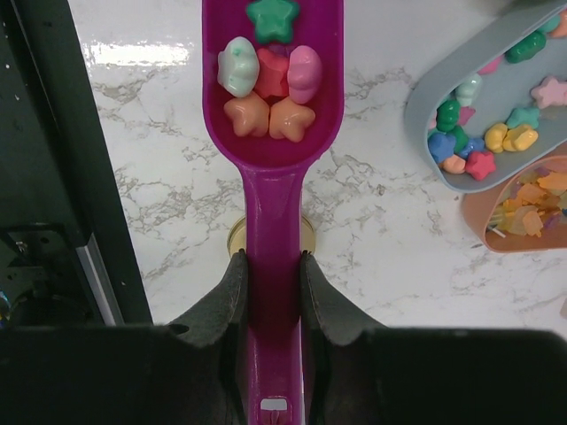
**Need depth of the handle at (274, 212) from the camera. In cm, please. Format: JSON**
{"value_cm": 13.5}

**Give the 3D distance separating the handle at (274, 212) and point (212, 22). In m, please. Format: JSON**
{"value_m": 0.085}

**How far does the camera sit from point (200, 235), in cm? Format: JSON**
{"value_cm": 32.2}

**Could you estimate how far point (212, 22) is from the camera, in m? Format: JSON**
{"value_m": 0.145}

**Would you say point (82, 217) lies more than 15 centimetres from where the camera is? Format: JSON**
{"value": true}

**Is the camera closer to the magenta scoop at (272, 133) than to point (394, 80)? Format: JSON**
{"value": true}

